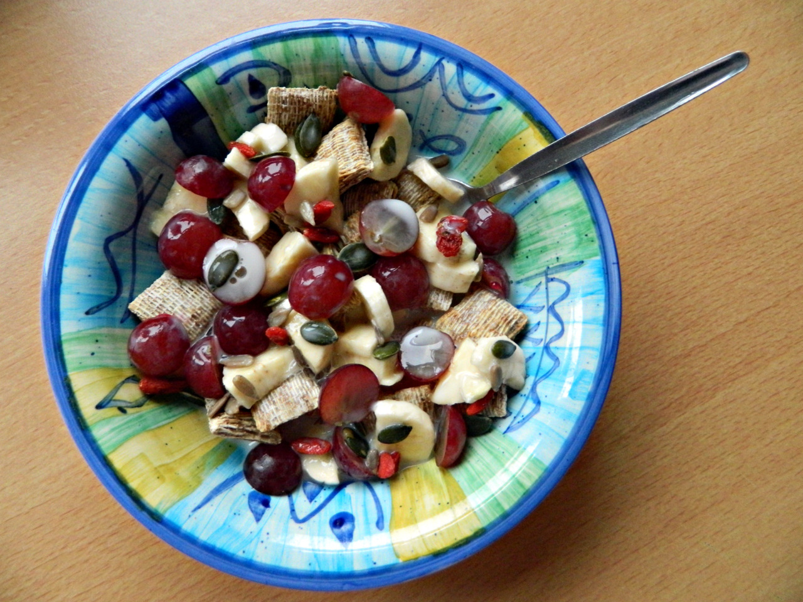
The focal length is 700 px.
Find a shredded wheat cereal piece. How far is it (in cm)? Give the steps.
Position in the image: (177, 303)
Endpoints: (137, 295), (221, 306)
Span in the image = √((221 − 137)² + (306 − 295)²) = 85 px
Real span ≈ 3.1 cm
Depth = focal length × real span / span in the image = 700 × 3.1 / 85 = 25.5 cm
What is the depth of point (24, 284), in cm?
27.8
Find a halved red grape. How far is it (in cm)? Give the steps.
Position in the image: (187, 243)
Endpoints: (174, 275), (198, 214)
Span in the image = √((198 − 174)² + (275 − 214)²) = 66 px
Real span ≈ 2.3 cm
Depth = focal length × real span / span in the image = 700 × 2.3 / 66 = 24.4 cm
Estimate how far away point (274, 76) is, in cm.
24.8
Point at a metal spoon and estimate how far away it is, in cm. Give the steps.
Position in the image: (611, 126)
Endpoints: (464, 199), (746, 57)
Span in the image = √((746 − 464)² + (199 − 57)²) = 316 px
Real span ≈ 10.8 cm
Depth = focal length × real span / span in the image = 700 × 10.8 / 316 = 23.9 cm
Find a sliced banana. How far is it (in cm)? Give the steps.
Position in the image: (398, 143)
Endpoints: (381, 180), (401, 109)
Span in the image = √((401 − 381)² + (180 − 109)²) = 74 px
Real span ≈ 2.8 cm
Depth = focal length × real span / span in the image = 700 × 2.8 / 74 = 26.5 cm
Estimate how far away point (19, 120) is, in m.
0.28
